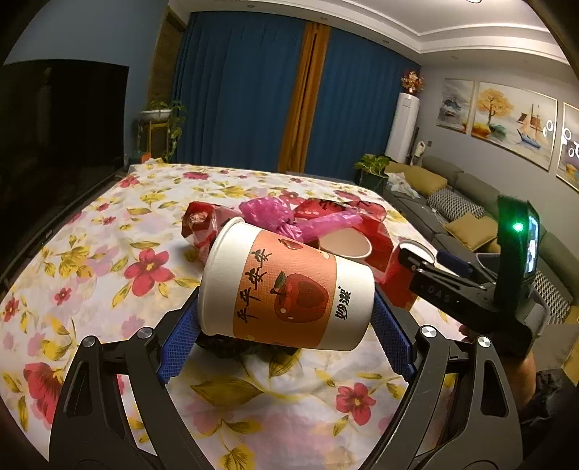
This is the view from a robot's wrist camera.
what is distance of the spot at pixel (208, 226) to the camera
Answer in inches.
about 10 inches

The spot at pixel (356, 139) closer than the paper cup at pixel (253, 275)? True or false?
false

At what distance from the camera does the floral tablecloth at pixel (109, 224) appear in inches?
about 12 inches

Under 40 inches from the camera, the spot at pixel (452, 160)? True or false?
false

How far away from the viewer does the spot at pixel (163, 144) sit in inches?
about 68 inches

